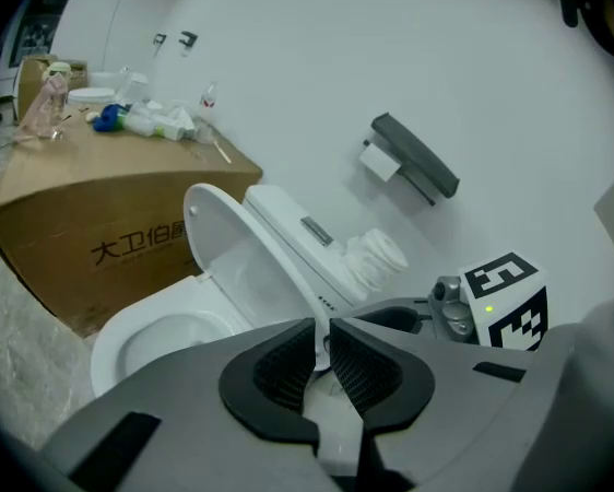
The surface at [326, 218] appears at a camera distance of 57.6cm.
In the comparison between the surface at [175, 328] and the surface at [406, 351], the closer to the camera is the surface at [406, 351].
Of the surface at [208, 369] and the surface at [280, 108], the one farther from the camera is the surface at [280, 108].
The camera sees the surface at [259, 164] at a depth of 62.9cm.
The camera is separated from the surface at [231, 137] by 65.1cm.
